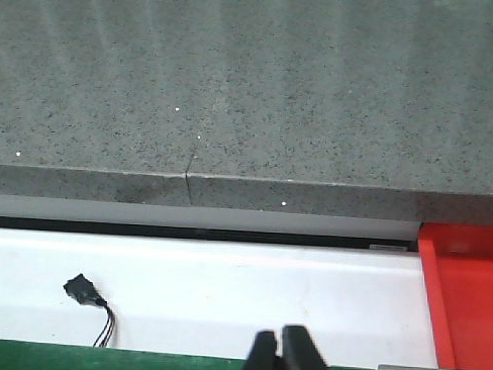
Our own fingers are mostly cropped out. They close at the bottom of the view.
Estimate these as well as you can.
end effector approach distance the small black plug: 327 mm.
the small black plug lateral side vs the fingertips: Left.
